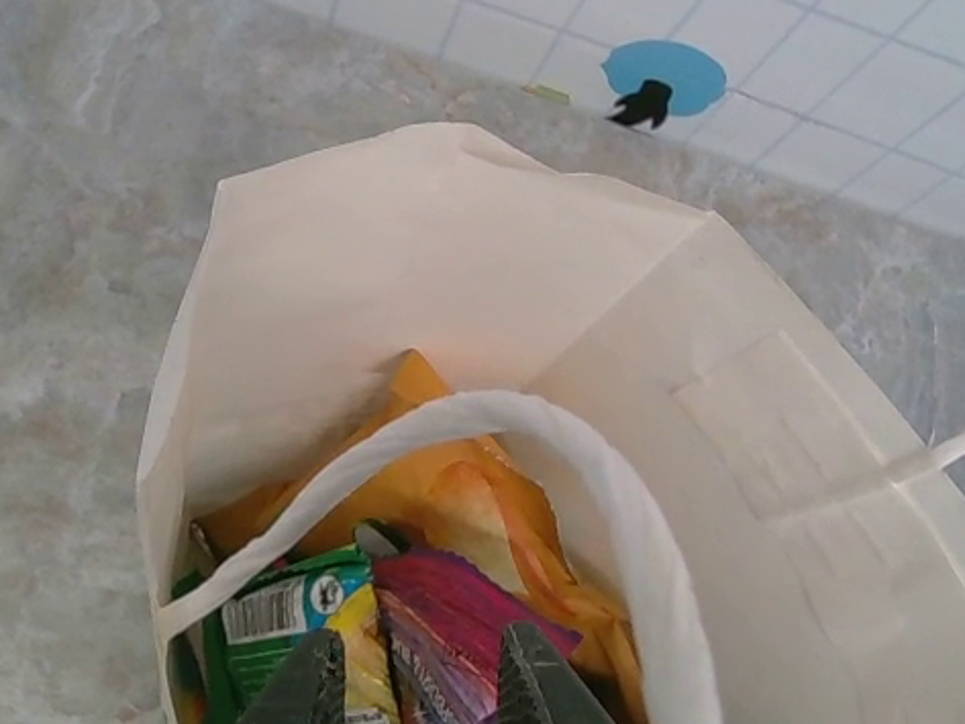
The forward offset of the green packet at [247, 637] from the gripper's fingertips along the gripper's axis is 12.0 centimetres.
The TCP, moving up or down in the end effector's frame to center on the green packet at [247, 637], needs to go 11.4 centimetres down.
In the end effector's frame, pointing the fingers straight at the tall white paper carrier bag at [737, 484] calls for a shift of 8.0 centimetres to the right and 4.0 centimetres down.
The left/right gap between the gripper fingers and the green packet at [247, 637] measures 5.4 centimetres to the left.
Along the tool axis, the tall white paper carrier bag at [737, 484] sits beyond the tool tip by 9.8 centimetres.
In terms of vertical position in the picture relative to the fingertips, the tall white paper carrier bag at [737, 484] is further up.
